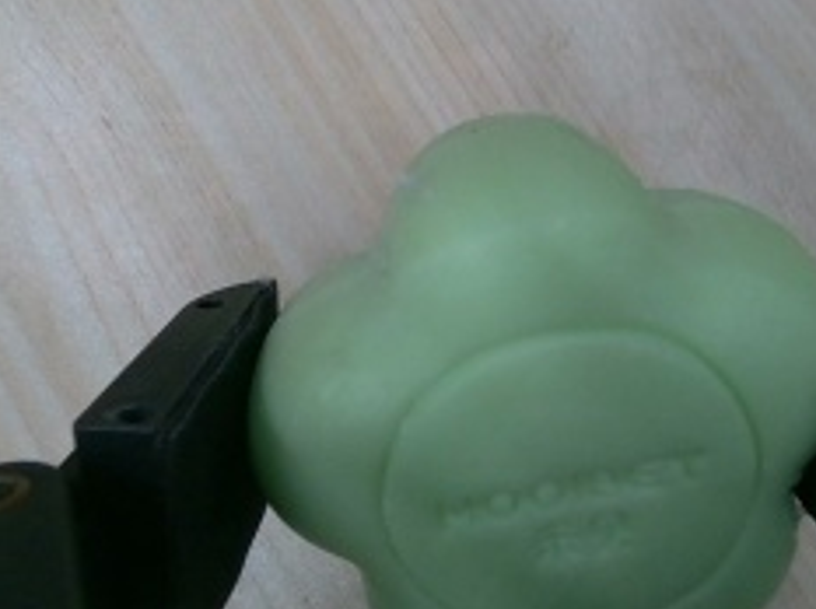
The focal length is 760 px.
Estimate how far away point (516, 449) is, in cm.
6.6
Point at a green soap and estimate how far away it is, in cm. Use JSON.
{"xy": [558, 376], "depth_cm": 6.5}
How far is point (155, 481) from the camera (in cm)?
6.4
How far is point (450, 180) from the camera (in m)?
0.070
